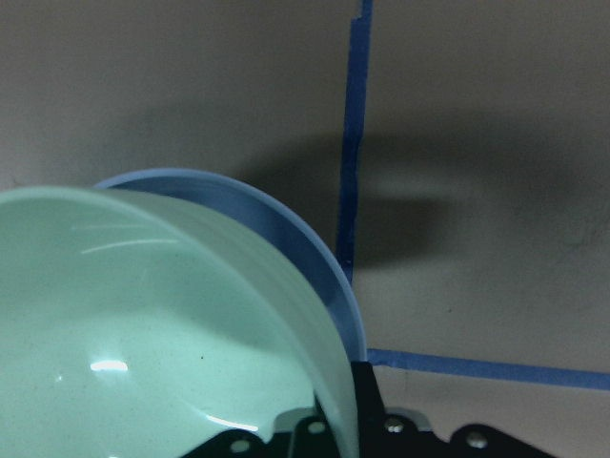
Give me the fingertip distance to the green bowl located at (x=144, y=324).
Estimated at 3.5 in.
